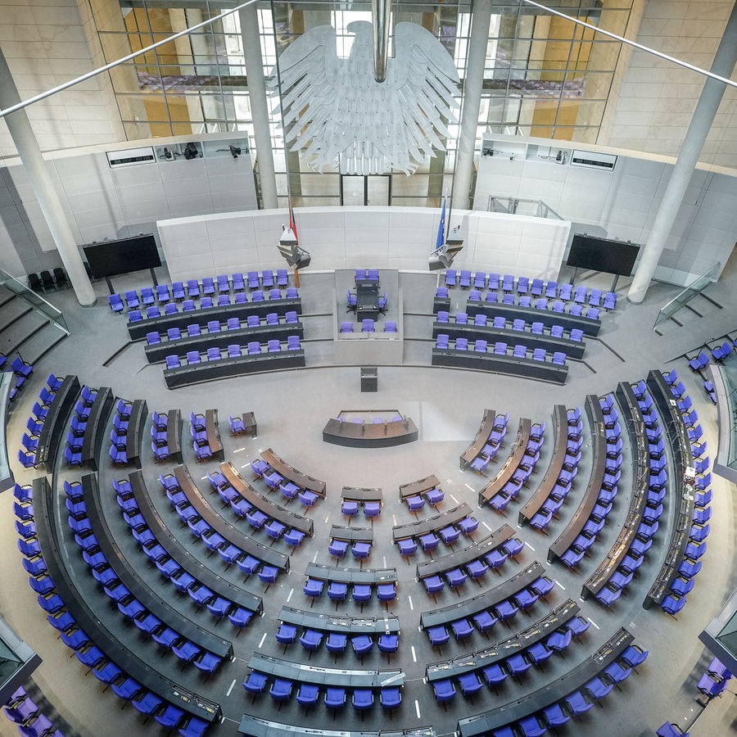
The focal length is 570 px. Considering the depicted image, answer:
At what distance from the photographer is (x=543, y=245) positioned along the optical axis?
21.0 meters

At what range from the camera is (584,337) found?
19.6m

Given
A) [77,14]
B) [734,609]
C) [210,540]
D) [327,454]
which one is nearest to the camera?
[734,609]

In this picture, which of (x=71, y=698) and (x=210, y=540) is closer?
(x=71, y=698)

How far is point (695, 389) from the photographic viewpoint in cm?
1717

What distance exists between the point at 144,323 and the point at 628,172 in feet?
59.0

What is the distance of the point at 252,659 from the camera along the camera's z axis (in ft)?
35.8

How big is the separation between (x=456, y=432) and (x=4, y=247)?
1659cm

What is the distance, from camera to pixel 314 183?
995 inches

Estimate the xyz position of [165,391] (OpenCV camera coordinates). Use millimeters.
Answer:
(-6283, 721, 17609)

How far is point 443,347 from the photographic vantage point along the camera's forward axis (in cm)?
1856

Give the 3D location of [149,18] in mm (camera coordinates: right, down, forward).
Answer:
(-8125, -12985, 21156)

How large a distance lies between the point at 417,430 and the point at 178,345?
823cm

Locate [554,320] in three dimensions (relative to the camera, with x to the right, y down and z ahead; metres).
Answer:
(6.47, -1.66, 19.80)

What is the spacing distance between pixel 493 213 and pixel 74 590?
17602mm

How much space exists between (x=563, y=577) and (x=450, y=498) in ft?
10.6

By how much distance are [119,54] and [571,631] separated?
2408 centimetres

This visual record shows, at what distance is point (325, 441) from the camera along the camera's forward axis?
1625 cm

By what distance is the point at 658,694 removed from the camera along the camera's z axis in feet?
36.1

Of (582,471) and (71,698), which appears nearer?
(71,698)

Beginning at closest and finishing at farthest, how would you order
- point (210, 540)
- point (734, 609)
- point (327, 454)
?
point (734, 609)
point (210, 540)
point (327, 454)

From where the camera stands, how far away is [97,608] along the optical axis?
39.4 feet

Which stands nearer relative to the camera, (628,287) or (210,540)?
(210,540)
